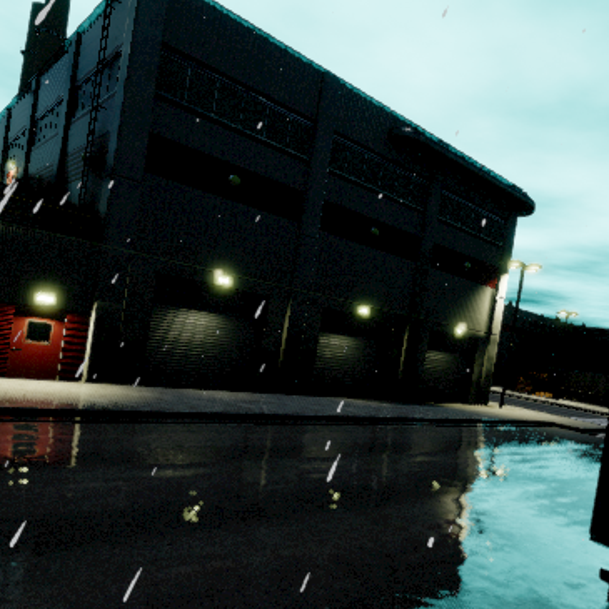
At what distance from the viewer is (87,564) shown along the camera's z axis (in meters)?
6.67

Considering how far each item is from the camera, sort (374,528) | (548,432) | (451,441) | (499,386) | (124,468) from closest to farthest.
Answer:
1. (374,528)
2. (124,468)
3. (451,441)
4. (548,432)
5. (499,386)

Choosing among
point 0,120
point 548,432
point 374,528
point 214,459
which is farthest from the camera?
point 0,120

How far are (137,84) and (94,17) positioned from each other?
722 cm

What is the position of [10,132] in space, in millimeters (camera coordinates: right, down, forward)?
(-18600, -10797, 40435)

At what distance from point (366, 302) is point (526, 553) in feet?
66.4

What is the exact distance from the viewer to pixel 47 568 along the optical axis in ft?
21.4

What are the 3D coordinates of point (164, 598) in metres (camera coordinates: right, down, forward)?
(-1.53, 3.31, 5.98)

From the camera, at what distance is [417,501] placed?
10748 millimetres

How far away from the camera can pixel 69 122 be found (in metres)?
27.7

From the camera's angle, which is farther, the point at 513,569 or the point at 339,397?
the point at 339,397

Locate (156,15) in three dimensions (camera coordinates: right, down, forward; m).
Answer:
(-4.96, -10.06, 21.54)

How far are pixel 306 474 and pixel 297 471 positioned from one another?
0.97ft

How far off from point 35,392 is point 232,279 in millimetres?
9030

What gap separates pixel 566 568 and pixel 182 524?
6.18 metres

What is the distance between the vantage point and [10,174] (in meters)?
38.2

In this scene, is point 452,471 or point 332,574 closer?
point 332,574

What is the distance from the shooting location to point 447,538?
8.67m

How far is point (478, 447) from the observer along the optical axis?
18.5 meters

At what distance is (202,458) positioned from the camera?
1250cm

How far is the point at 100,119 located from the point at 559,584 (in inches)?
912

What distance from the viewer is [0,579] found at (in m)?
6.16

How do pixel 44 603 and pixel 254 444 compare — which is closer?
pixel 44 603
